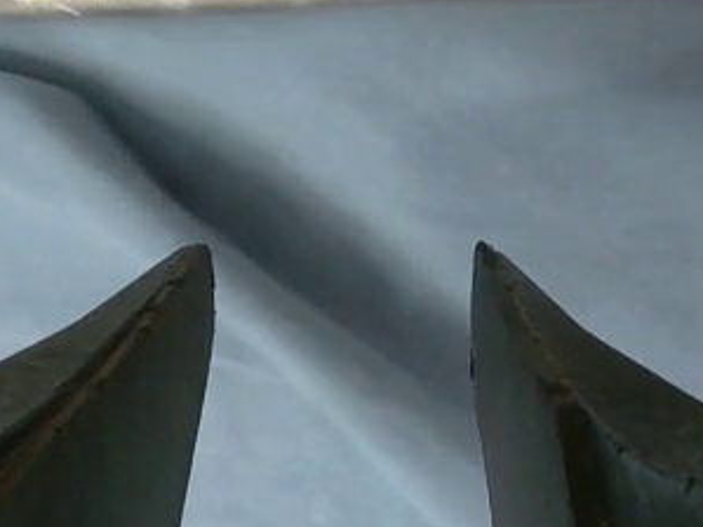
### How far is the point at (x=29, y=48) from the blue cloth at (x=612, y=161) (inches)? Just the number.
5.6

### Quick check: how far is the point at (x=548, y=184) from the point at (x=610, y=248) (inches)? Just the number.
0.8

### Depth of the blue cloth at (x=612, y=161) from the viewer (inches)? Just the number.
7.7

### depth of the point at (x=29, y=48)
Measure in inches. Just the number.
8.8

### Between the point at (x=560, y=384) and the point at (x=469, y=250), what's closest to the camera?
point at (x=560, y=384)

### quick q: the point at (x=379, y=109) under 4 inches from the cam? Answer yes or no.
No

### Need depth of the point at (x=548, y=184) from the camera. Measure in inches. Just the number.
7.9

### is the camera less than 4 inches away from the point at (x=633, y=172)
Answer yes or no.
No

